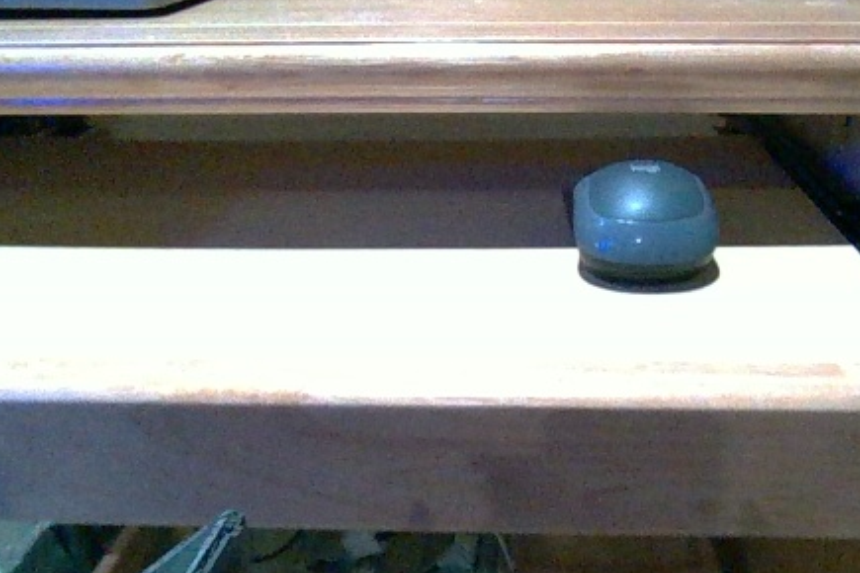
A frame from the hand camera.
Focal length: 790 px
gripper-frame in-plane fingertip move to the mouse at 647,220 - 4.6 centimeters to the right; 2.8 centimeters down
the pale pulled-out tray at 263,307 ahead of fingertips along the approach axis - 18.7 centimeters
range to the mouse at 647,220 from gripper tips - 20.8 centimeters
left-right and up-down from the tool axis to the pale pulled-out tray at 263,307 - 9.5 centimeters to the left; 5.7 centimeters down
